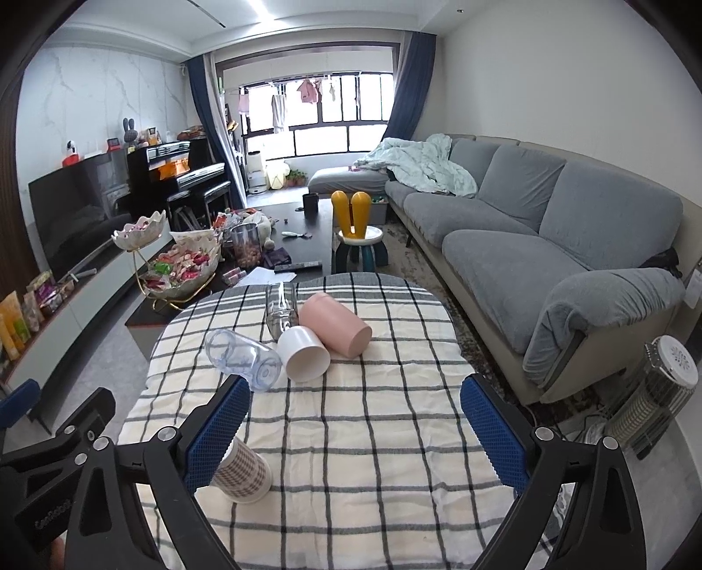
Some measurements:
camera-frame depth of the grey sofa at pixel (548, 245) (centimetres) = 101.8
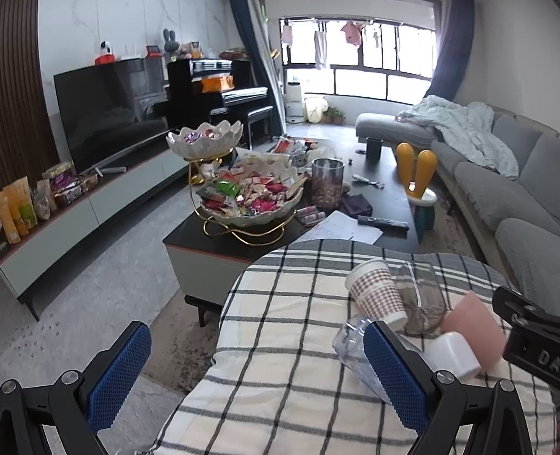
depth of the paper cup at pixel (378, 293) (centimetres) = 31.6
